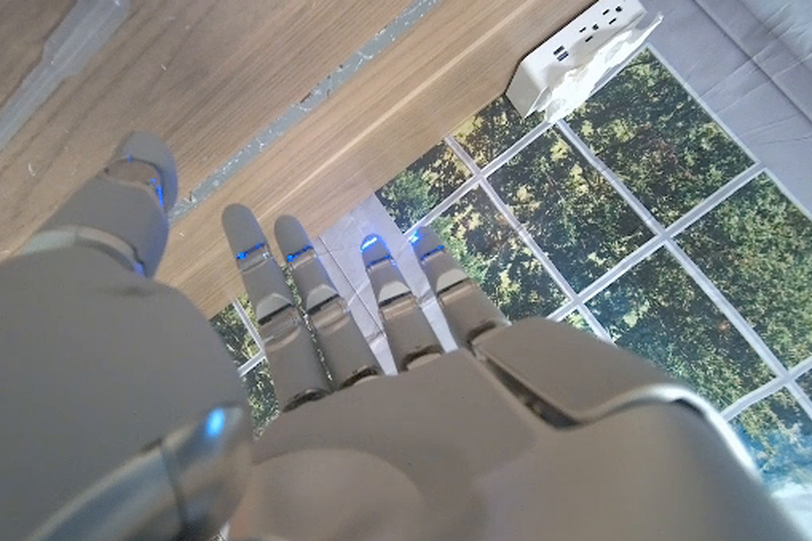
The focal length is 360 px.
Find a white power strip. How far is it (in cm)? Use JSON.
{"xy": [563, 55], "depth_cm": 40.9}
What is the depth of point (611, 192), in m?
0.46
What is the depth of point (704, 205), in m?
0.44
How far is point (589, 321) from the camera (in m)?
0.45
